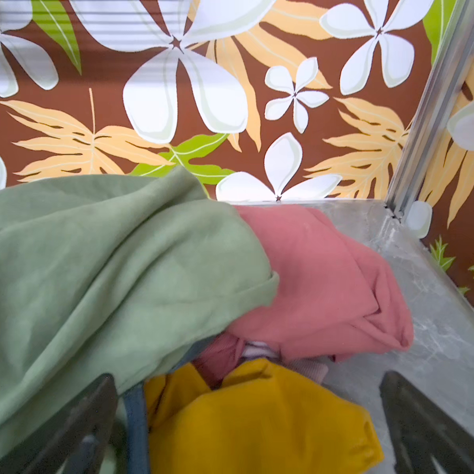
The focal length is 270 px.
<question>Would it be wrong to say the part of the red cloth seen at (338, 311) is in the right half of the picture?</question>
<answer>no</answer>
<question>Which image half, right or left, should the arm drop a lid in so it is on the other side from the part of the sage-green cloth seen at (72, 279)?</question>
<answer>right</answer>
